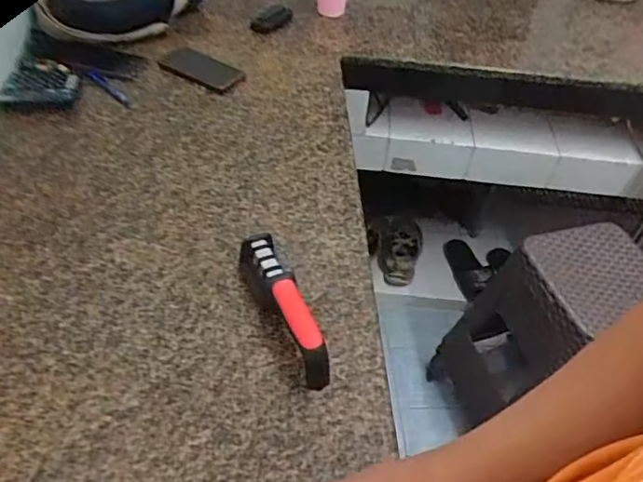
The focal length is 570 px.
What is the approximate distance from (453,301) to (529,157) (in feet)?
1.967

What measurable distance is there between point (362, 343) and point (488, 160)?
0.842 m

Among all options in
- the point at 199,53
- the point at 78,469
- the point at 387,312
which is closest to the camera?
the point at 78,469

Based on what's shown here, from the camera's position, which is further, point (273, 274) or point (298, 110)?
point (298, 110)

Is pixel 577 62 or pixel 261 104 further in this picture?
pixel 577 62

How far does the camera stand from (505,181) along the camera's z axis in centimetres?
143.6

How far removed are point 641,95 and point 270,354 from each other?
0.986 m

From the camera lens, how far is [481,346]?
5.408 ft

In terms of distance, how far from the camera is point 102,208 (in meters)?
0.831

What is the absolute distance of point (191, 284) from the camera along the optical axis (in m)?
0.744

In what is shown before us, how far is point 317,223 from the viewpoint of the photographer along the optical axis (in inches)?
33.13

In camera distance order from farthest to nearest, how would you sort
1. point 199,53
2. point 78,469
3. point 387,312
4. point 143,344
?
point 387,312 > point 199,53 > point 143,344 > point 78,469

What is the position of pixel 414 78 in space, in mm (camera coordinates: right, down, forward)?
(202, -354, 1246)

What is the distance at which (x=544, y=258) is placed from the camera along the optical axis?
119.0 cm

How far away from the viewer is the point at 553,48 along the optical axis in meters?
1.241

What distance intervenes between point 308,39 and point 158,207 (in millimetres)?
586

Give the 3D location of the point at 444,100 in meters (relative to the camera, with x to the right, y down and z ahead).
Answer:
(0.279, -0.322, 1.307)

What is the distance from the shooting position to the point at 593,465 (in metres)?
0.368

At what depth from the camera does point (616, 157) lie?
132.8 centimetres

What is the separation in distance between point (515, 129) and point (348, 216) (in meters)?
0.664

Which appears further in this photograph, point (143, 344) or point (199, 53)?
point (199, 53)

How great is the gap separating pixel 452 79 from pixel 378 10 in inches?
10.55

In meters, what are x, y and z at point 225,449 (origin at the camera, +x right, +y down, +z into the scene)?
(-0.099, 0.217, 0.594)
